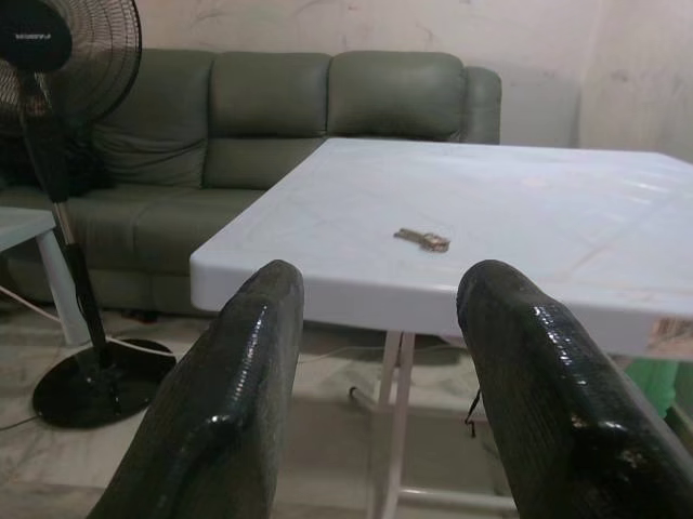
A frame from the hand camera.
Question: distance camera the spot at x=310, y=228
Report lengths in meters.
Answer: about 0.439 m

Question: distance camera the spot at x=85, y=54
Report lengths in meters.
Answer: about 1.013 m

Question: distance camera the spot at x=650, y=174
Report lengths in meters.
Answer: about 0.733 m

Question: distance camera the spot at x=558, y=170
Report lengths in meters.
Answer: about 0.745 m

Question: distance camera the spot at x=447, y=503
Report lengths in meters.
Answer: about 0.828 m

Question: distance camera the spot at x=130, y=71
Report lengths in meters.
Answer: about 1.025 m

